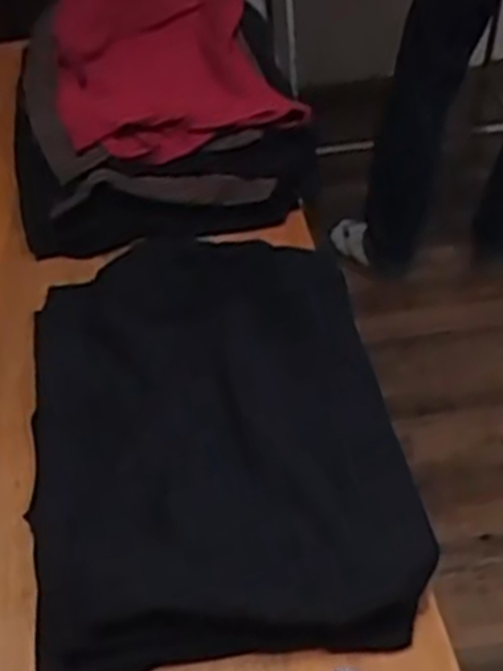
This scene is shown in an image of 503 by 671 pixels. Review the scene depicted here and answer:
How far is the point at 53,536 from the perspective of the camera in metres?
0.84

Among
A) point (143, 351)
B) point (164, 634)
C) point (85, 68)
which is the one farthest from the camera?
point (85, 68)

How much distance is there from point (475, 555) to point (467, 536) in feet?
0.15

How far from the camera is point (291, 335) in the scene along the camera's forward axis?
1.03 metres

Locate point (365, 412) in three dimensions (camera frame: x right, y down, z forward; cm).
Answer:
(11.5, 7.8, 95.8)

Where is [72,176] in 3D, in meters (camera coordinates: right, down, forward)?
(-0.219, -0.191, 1.184)

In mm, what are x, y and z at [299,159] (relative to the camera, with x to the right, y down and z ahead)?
(60, -218, 1240)

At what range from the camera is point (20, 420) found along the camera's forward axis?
101.3cm

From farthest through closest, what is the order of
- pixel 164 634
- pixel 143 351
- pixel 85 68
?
pixel 85 68, pixel 143 351, pixel 164 634

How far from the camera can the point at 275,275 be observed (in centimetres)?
109.6

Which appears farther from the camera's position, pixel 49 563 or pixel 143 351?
pixel 143 351

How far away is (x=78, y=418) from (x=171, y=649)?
28.3 cm

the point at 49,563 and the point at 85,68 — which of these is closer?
the point at 49,563

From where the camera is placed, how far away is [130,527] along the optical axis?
84.8 centimetres

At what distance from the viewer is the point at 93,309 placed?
1066 mm

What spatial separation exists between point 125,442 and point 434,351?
4.480ft

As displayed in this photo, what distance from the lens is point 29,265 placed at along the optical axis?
3.917 ft

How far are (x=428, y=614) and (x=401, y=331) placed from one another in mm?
1428

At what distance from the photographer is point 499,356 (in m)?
2.19

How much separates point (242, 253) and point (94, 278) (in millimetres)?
181

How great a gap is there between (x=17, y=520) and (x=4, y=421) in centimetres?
16.6

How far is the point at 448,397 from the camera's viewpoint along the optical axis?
209.9cm
